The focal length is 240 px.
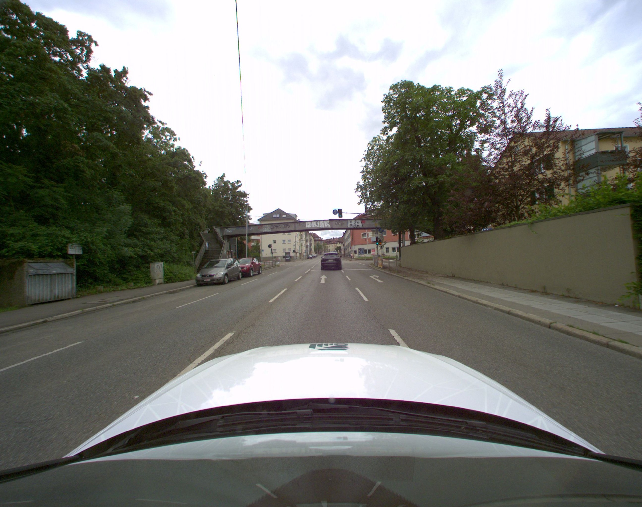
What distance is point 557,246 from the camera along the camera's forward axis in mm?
6799

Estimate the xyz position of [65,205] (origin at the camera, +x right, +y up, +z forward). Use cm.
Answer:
(-1323, 236, 1222)

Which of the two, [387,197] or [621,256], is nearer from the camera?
[621,256]

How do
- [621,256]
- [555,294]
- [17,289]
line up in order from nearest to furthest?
[621,256] → [555,294] → [17,289]

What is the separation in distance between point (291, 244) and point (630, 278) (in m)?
70.3

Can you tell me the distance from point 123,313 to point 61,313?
2.05 meters

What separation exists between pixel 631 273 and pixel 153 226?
22016mm

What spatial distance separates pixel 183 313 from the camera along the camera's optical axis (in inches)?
275

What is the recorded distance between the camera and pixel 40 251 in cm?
937

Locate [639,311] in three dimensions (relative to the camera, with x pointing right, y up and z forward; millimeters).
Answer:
(6478, -1200, 4955)

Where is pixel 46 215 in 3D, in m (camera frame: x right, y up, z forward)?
(-13.23, 1.69, 11.37)

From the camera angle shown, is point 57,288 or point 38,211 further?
point 38,211

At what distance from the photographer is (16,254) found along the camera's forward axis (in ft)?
29.2

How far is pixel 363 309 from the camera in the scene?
6554mm

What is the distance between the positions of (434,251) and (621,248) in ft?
30.8

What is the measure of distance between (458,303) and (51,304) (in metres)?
14.3

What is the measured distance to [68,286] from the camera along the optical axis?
999 centimetres

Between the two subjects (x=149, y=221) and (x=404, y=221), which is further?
(x=404, y=221)

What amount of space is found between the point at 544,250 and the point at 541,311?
2.82 meters

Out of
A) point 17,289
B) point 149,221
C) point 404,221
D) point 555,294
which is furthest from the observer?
point 404,221

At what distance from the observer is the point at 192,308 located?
7.62 metres

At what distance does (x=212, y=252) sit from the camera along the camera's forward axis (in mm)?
26223

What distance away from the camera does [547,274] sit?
23.7 ft
